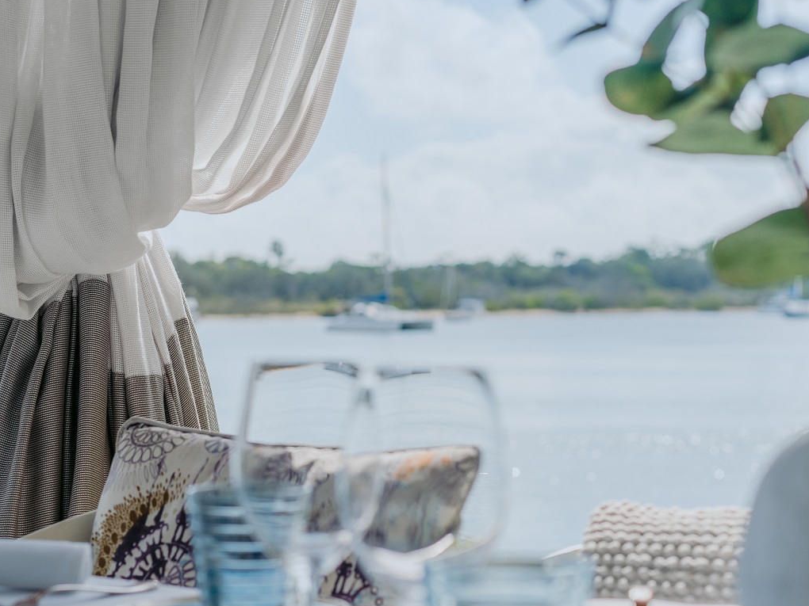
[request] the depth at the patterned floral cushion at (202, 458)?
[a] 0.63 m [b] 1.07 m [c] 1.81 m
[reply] c
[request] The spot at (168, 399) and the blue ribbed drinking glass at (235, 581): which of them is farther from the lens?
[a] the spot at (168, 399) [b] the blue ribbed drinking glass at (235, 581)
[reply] a
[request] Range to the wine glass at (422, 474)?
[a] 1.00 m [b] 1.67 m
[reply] a
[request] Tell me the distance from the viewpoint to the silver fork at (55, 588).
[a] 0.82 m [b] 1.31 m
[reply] b
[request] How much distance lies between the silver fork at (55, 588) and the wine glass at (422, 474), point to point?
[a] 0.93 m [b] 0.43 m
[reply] b
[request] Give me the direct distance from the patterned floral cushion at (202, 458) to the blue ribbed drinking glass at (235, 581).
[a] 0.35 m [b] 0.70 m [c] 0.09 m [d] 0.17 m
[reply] b
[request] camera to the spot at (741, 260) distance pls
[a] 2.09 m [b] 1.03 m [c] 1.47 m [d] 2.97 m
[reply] b
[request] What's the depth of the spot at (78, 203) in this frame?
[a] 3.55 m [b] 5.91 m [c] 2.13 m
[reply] c
